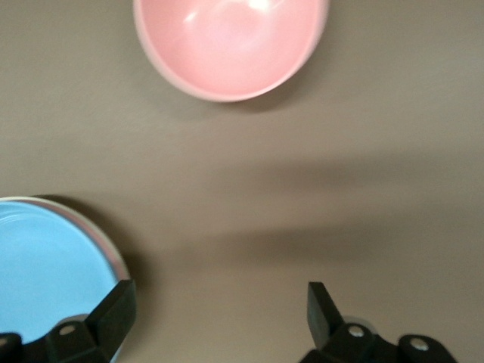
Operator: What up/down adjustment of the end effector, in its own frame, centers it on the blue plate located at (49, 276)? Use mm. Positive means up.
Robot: -53
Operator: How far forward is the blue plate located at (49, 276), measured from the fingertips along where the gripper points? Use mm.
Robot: 133
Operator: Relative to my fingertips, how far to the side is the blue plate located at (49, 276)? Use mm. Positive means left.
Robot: +190
